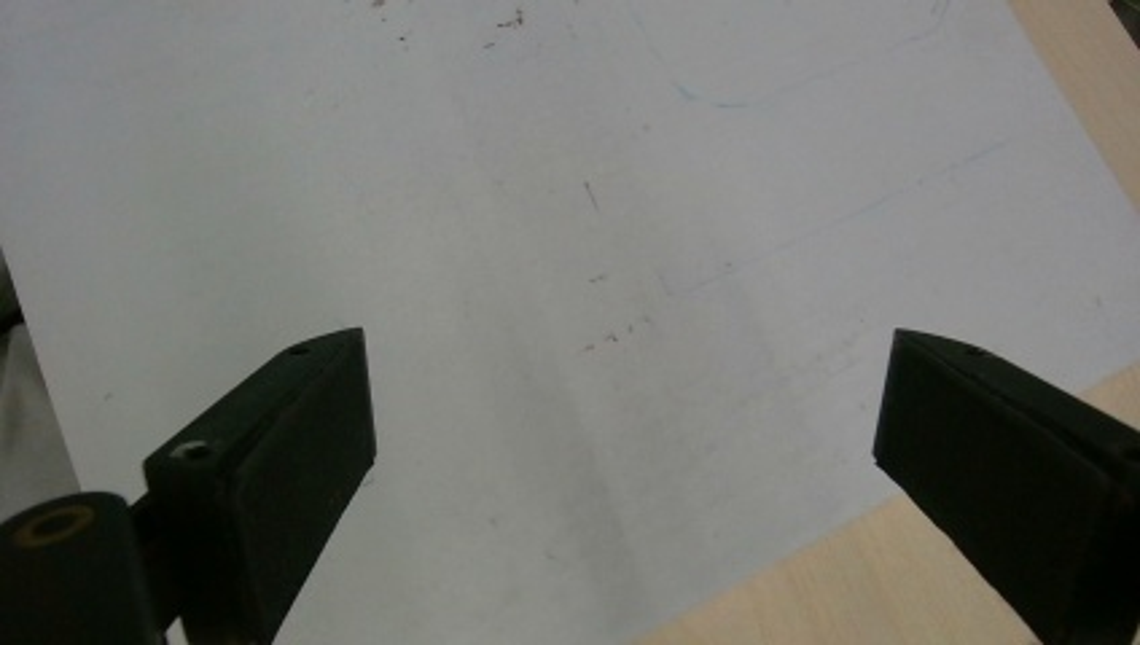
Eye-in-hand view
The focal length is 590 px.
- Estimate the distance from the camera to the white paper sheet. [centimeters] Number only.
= 26.4
